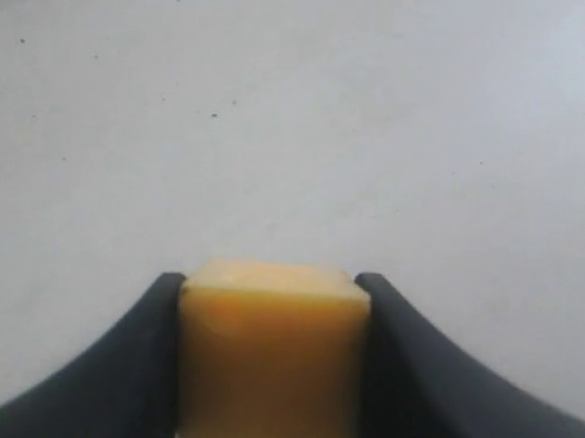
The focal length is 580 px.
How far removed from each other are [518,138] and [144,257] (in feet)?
0.556

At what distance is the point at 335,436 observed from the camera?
0.345 feet

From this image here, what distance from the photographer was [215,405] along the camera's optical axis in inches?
4.02

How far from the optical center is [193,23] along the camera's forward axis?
27.0 centimetres

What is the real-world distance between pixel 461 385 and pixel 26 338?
174 millimetres

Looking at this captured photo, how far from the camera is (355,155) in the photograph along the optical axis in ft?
0.828

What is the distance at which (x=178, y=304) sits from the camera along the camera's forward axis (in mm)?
106

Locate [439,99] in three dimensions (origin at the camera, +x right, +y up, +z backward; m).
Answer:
(0.067, 0.055, -0.268)

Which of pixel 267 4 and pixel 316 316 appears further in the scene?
pixel 267 4

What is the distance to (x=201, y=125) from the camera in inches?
9.82

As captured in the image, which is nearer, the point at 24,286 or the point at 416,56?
the point at 24,286

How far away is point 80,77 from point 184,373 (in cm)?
18.7

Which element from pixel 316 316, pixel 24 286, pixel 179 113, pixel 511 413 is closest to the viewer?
pixel 511 413

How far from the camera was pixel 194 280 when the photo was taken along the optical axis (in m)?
0.108

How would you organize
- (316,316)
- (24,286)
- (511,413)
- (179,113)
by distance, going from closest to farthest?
(511,413) → (316,316) → (24,286) → (179,113)

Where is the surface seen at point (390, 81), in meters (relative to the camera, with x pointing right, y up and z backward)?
(0.045, 0.064, -0.269)

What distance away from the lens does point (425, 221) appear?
0.801 feet

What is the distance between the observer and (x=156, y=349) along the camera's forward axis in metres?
0.090

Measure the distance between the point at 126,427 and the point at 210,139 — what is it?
7.35 inches

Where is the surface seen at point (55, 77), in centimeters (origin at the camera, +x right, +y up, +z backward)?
(-10.2, 6.1, -25.0)

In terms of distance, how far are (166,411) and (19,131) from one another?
181mm
